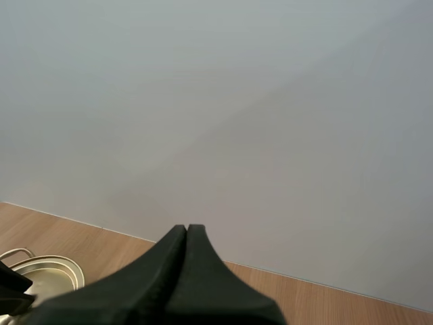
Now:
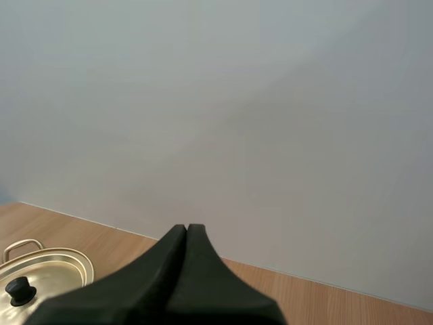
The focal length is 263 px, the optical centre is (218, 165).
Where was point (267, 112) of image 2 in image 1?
[242, 135]
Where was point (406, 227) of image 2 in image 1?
[362, 235]
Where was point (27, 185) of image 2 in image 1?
[10, 187]
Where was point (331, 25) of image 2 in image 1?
[299, 64]
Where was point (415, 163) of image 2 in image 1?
[370, 184]
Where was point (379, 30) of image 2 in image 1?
[341, 71]
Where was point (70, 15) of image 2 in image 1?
[47, 32]
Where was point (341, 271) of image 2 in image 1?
[308, 269]
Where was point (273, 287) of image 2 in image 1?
[248, 283]
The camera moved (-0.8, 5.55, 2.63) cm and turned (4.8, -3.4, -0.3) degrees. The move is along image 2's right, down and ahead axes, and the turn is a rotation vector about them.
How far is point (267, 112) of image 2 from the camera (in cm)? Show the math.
Match in image 1: (242, 135)
Lens distortion: small
With the camera's turn undone = (242, 135) rotated by (-4.8, 3.4, 0.3) degrees = (258, 157)
Shift in y = 157 − 112 = 45 px
Pixels from centre = 157 − 165 = -8 px
Depth = (focal length × move down − pixels from centre × move ahead) / shift = (263 × 5.55 − (-8) × 2.63) / 45 = (1459.65 − (-21.04)) / 45 = 1480.69 / 45 = 32.9 cm
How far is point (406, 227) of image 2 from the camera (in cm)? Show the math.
Match in image 1: (362, 235)
Lens distortion: small
With the camera's turn undone = (362, 235) rotated by (-4.8, 3.4, 0.3) degrees = (387, 263)
Shift in y = 263 − 227 = 36 px
Pixels from centre = 263 − 165 = 98 px
Depth = (focal length × move down − pixels from centre × move ahead) / shift = (263 × 5.55 − 98 × 2.63) / 36 = (1459.65 − 257.74) / 36 = 1201.91 / 36 = 33.4 cm
